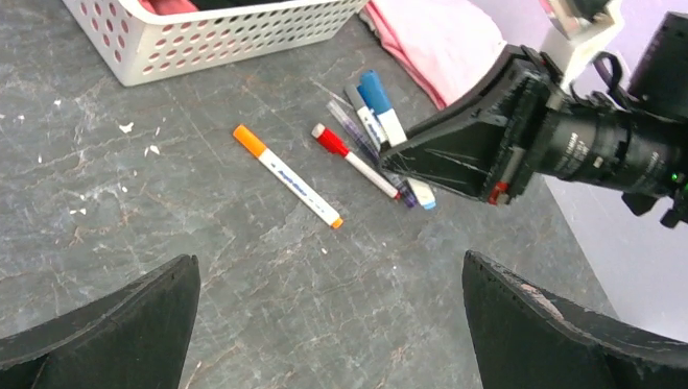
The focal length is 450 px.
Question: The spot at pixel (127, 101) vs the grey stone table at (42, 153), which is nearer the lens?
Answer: grey stone table at (42, 153)

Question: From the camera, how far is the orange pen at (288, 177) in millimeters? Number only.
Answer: 391

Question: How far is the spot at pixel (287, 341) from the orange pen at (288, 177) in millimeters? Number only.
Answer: 138

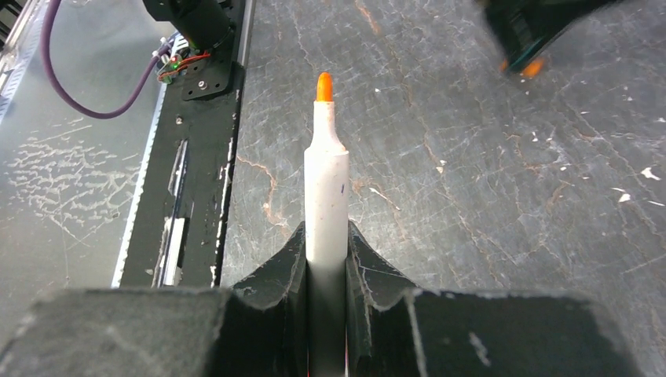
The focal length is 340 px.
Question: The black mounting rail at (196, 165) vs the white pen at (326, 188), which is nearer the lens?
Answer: white pen

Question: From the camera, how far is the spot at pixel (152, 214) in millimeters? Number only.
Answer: 373

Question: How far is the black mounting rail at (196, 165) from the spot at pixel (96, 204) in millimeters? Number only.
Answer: 143

